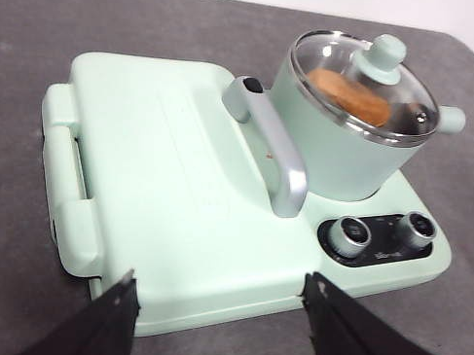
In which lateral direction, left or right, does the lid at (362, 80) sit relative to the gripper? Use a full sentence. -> To line up with the lid at (362, 80), the gripper must shift right.
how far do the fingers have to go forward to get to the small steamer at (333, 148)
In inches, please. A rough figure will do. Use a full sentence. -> Along where the gripper points, the separation between its tips and the small steamer at (333, 148) is 11 in.
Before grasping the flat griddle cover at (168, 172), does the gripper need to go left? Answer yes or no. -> Yes
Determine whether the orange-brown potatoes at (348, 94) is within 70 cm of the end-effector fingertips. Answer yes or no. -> Yes
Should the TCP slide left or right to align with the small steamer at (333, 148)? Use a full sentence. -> The side of the gripper that the small steamer at (333, 148) is on is the right.
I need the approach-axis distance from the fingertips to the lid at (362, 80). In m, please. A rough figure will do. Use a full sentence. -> The remaining forward travel before the fingers are even with the lid at (362, 80) is 0.31 m.
